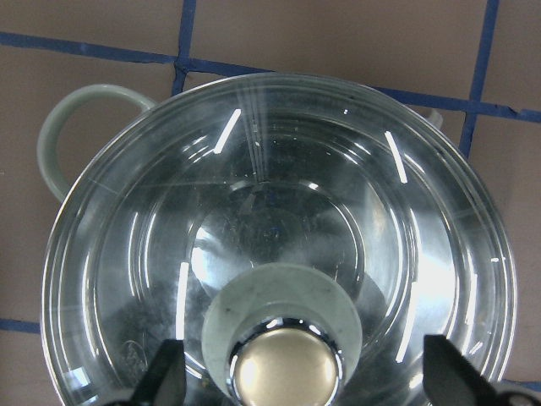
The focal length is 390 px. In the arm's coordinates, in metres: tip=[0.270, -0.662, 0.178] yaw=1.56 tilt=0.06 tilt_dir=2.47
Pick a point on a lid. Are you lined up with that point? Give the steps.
Lid: at (282, 202)
Spot straight below the gripper: (301, 345)
Gap right in the image ~ -0.002 m
Gap up in the image ~ 0.054 m
Image right, in the arm's axes = (cos(yaw), sin(yaw)) = (cos(1.56), sin(1.56)) = (0.011, 1.000)
Image up, in the arm's axes = (-sin(yaw), cos(yaw)) = (-1.000, 0.011)
Move = gap right * image right + gap up * image up = -0.002 * (0.011, 1.000) + 0.054 * (-1.000, 0.011) = (-0.054, -0.001) m
Target = tip + move = (0.270, -0.662) + (-0.054, -0.001) = (0.216, -0.663) m
Distance to move = sqrt((-0.054)**2 + (-0.001)**2) = 0.054 m
Lined up (within 0.02 m)? 0.054 >= 0.02, so no
